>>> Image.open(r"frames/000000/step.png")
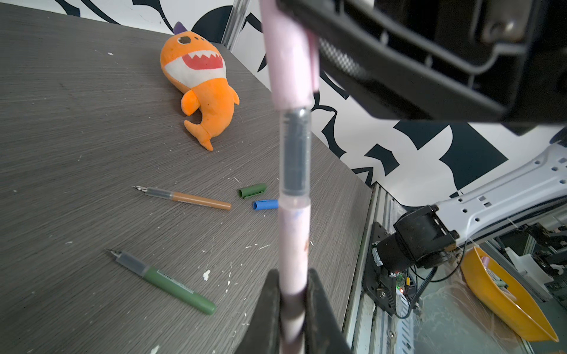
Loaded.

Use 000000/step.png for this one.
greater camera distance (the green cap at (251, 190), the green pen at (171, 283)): the green cap
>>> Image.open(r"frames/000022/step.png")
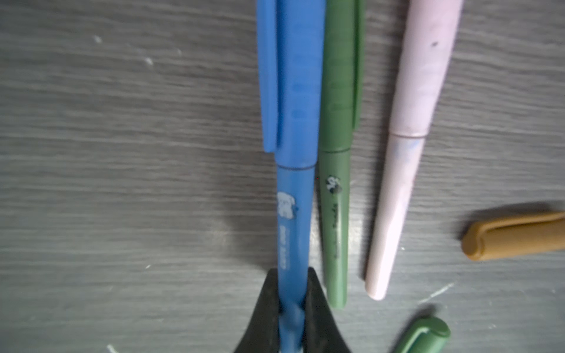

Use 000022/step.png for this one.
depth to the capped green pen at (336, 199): 80 mm
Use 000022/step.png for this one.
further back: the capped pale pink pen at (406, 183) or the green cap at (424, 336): the green cap
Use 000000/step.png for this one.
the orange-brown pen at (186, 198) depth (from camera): 271 mm
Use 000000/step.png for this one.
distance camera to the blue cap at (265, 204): 340 mm
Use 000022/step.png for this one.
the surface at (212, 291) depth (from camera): 101 mm
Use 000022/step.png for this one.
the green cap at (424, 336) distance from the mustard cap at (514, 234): 74 mm
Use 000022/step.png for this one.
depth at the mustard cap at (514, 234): 95 mm
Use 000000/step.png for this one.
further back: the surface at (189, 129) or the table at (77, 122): the surface at (189, 129)
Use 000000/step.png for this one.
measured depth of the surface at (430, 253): 335 mm
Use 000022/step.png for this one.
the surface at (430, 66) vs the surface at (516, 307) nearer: the surface at (430, 66)
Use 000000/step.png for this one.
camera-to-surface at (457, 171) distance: 582 mm
